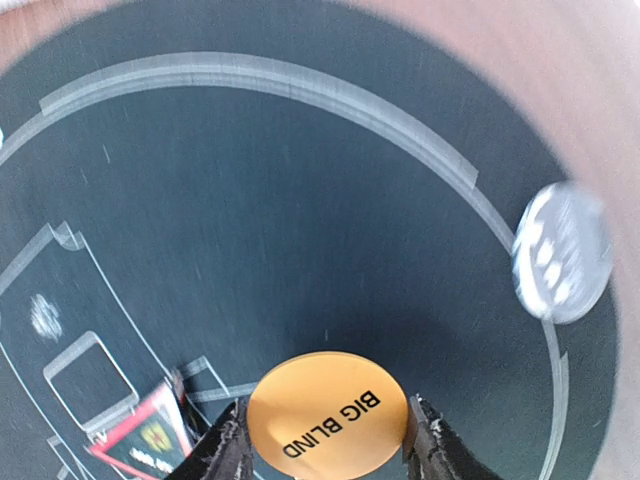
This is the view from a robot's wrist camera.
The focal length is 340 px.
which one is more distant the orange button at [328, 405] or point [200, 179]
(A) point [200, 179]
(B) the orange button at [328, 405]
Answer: (A)
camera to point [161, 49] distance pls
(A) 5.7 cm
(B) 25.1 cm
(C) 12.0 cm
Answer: (C)
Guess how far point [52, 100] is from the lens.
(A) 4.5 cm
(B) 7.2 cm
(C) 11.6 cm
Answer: (C)
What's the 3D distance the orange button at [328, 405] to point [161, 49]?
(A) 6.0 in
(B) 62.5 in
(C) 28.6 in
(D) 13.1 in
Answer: (A)
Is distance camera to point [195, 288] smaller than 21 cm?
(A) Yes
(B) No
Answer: (A)
